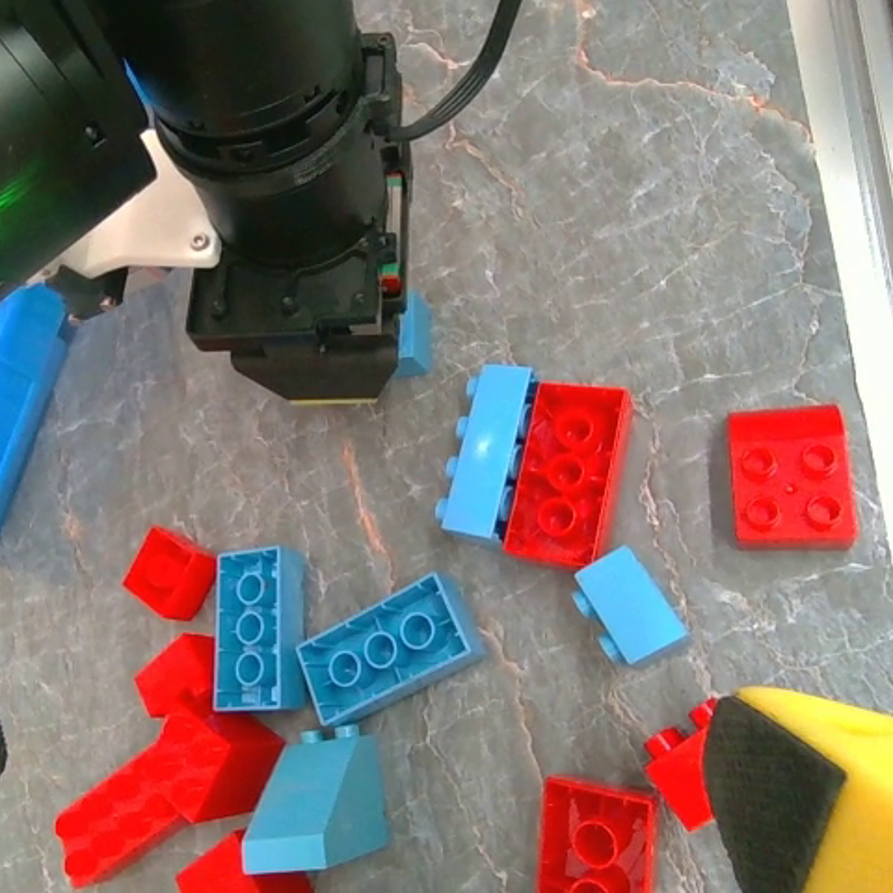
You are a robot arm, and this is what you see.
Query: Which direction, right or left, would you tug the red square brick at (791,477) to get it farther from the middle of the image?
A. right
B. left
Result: A
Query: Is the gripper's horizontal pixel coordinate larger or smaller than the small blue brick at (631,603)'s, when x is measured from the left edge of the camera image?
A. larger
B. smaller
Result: B
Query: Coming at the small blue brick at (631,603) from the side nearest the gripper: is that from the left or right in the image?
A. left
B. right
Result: A
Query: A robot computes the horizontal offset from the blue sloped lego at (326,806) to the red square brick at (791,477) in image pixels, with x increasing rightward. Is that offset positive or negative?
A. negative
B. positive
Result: B
